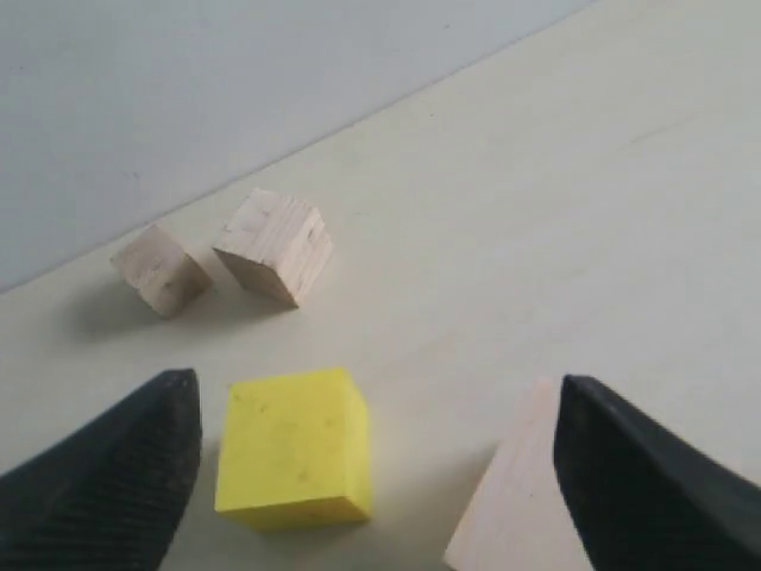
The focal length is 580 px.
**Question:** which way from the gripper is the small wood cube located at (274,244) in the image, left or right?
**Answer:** left

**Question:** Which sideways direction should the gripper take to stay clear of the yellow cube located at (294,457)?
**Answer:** right

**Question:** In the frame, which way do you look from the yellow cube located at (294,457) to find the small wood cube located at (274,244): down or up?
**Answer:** up

